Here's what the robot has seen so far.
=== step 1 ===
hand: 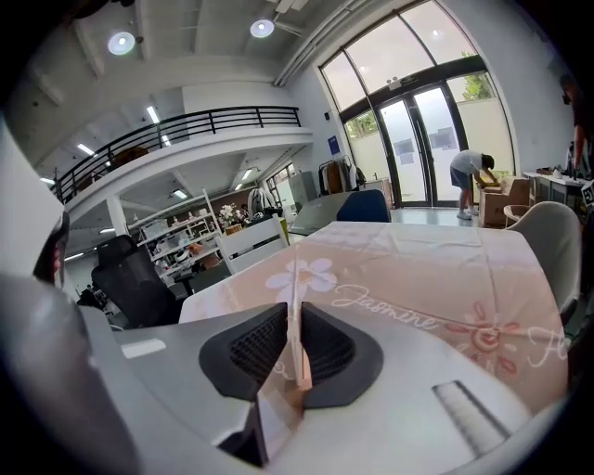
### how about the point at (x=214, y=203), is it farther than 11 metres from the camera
No

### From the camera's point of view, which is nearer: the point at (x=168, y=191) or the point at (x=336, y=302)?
The point at (x=336, y=302)

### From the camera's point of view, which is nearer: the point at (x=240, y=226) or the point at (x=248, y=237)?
The point at (x=248, y=237)

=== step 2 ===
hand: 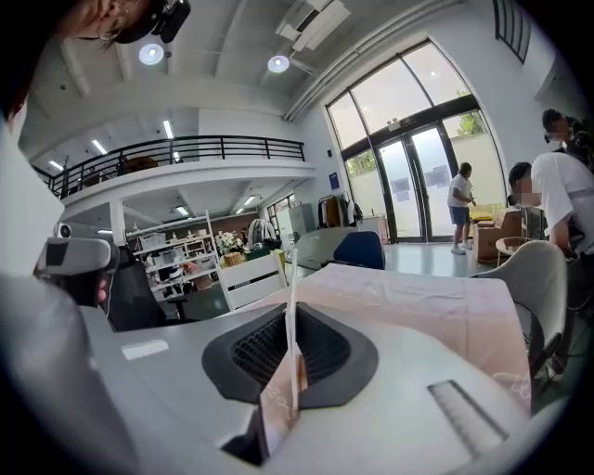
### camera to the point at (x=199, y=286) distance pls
3.02 metres

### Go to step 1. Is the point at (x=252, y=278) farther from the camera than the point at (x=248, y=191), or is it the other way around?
The point at (x=248, y=191)

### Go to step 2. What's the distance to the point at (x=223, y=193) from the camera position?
4.42 metres

